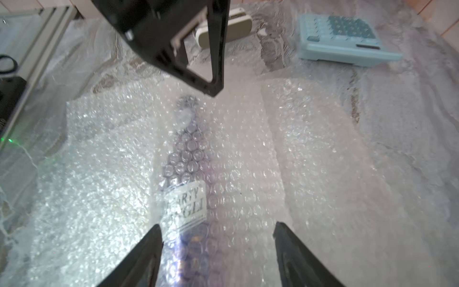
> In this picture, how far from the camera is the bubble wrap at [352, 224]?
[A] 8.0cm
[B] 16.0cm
[B]
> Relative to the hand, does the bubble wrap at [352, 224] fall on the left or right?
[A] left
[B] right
[B]
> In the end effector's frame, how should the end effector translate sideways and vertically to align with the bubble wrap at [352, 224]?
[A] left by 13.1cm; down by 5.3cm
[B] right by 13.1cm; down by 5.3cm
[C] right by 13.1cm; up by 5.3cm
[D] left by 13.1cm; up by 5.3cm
[B]
